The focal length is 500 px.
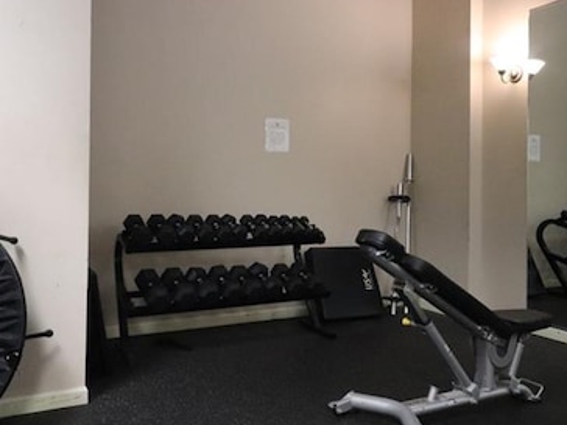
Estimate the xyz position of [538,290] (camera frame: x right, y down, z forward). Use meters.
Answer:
(1.87, 0.57, 3.87)

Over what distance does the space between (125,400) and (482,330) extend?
1731 mm

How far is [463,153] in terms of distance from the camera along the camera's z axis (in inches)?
162

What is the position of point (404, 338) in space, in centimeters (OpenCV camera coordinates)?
(83, 87, 361)

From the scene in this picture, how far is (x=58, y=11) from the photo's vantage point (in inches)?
88.4

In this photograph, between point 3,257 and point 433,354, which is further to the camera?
point 433,354

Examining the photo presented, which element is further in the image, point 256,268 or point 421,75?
point 421,75

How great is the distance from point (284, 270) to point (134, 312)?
1041 mm

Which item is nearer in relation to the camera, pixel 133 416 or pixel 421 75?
pixel 133 416

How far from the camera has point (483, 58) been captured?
4077 millimetres

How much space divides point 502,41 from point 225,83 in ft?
7.22

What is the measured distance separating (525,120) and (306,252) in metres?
1.95

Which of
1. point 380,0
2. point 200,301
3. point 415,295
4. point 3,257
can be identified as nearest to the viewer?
point 3,257

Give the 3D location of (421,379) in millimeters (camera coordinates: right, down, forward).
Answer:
(750, 911, 2869)

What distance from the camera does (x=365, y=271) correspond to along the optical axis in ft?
13.9

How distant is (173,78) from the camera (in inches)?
139

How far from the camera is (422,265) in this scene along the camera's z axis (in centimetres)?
224

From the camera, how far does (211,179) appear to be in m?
3.72

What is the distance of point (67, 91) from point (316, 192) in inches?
92.2

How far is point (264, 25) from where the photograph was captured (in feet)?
12.6

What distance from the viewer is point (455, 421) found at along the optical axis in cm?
239

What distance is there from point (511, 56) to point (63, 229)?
348cm

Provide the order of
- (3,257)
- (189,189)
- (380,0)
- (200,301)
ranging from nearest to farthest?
(3,257), (200,301), (189,189), (380,0)
